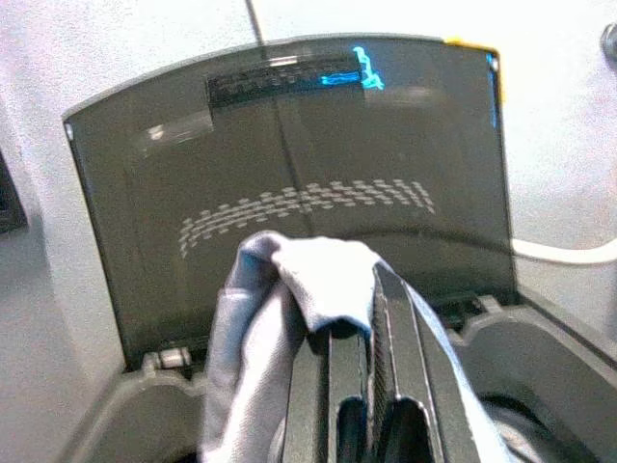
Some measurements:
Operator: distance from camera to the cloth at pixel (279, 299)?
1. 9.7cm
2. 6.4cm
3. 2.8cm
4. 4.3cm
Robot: 1
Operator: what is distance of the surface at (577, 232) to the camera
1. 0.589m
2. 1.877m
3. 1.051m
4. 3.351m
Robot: 1
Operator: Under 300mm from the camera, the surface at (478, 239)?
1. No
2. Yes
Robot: 1
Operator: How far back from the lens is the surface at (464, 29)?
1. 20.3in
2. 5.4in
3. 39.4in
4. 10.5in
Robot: 1
